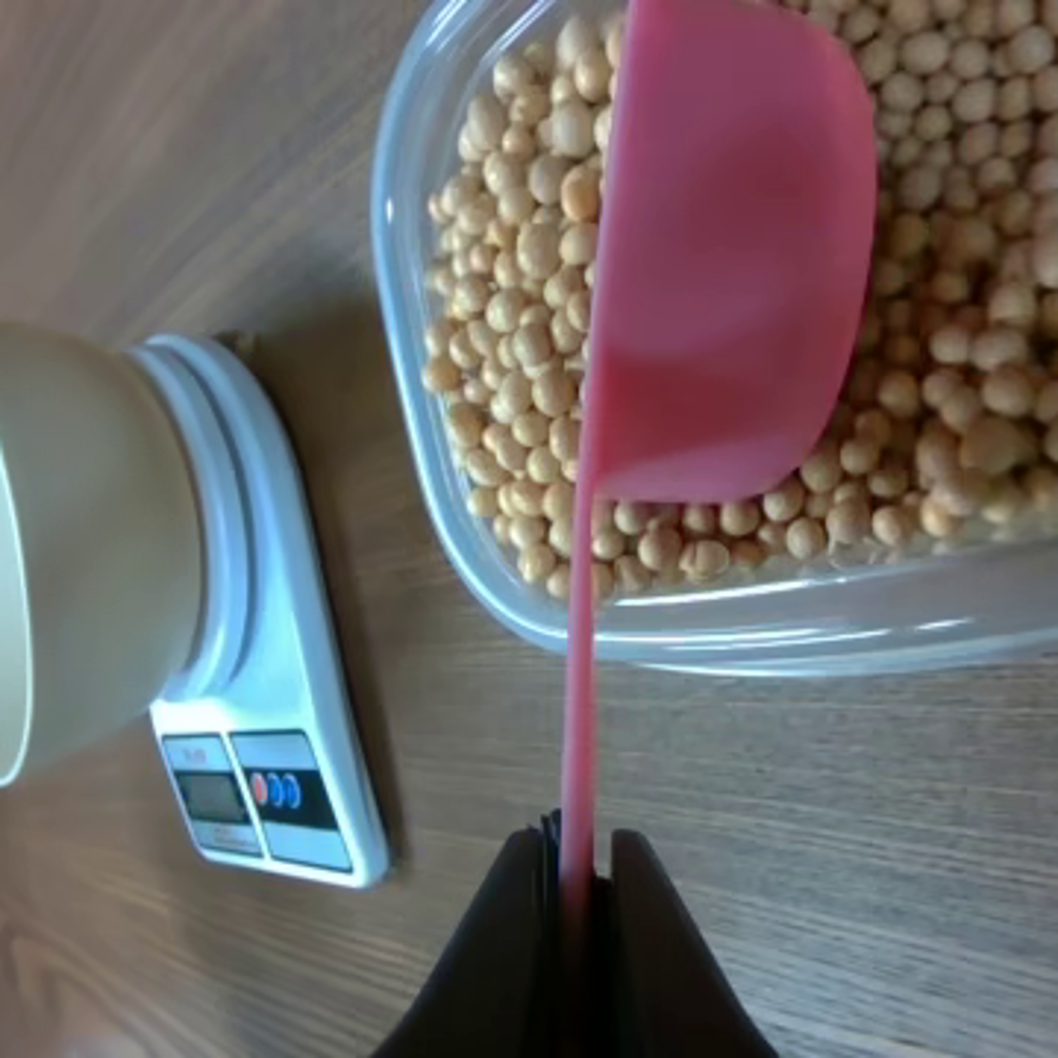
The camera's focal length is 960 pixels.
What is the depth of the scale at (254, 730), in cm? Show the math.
True span ≈ 21.2 cm
Edges: (165, 337), (290, 875)
Apparent span = √((290 − 165)² + (875 − 337)²) = 552 px
Distance from the camera = focal length × true span / apparent span = 960 × 21.2 / 552 = 36.9 cm
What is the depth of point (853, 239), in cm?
11.9
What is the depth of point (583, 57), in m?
0.15
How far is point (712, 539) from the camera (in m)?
0.15
